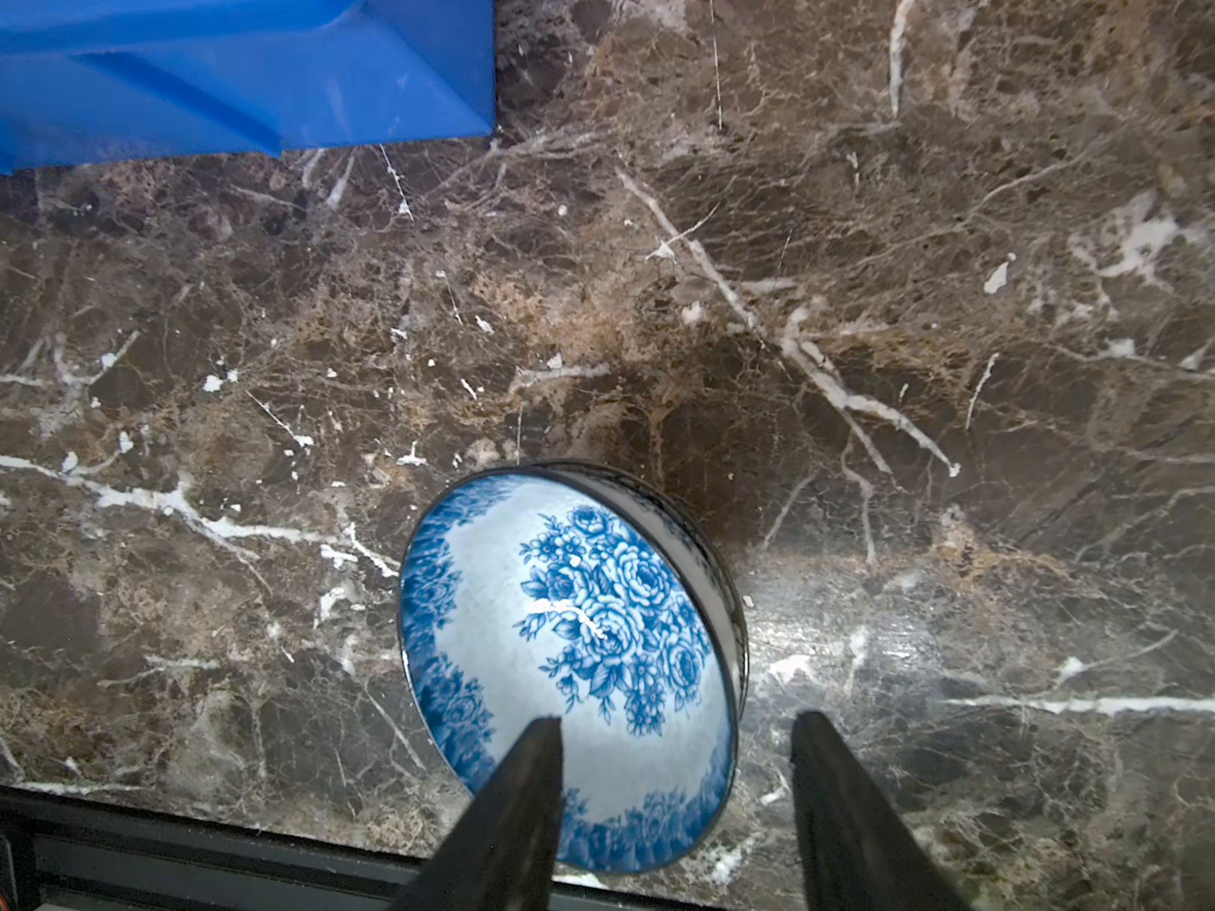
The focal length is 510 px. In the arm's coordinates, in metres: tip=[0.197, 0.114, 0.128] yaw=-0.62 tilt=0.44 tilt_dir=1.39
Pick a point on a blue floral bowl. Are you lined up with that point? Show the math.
Blue floral bowl: pixel (569, 605)
Where the gripper would land: (730, 558)
Offset right in the image ≈ -0.060 m
Offset up in the image ≈ -0.013 m
Image right, in the arm's axes = (cos(yaw), sin(yaw)) = (cos(-0.62), sin(-0.62)) = (0.814, -0.581)
Image up, in the arm's axes = (-sin(yaw), cos(yaw)) = (0.581, 0.814)
Move = offset right × image right + offset up × image up = -0.060 × (0.814, -0.581) + (-0.013) × (0.581, 0.814) = (-0.056, 0.024) m
New position = tip + move = (0.197, 0.114) + (-0.056, 0.024) = (0.141, 0.138) m
Length of the move = √((-0.056)² + 0.024²) = 0.061 m
Lined up (within 0.02 m)? 0.061 ≥ 0.02, so no
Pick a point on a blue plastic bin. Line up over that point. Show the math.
Blue plastic bin: pixel (79, 80)
Where the gripper would land: (730, 558)
Offset right in the image ≈ -0.211 m
Offset up in the image ≈ 0.160 m
Image right, in the arm's axes = (cos(yaw), sin(yaw)) = (cos(-0.62), sin(-0.62)) = (0.814, -0.581)
Image up, in the arm's axes = (-sin(yaw), cos(yaw)) = (0.581, 0.814)
Move = offset right × image right + offset up × image up = -0.211 × (0.814, -0.581) + 0.160 × (0.581, 0.814) = (-0.079, 0.253) m
New position = tip + move = (0.197, 0.114) + (-0.079, 0.253) = (0.118, 0.367) m
Length of the move = √((-0.079)² + 0.253²) = 0.265 m
Already lined up (within 0.02 m)? 0.265 ≥ 0.02, so no
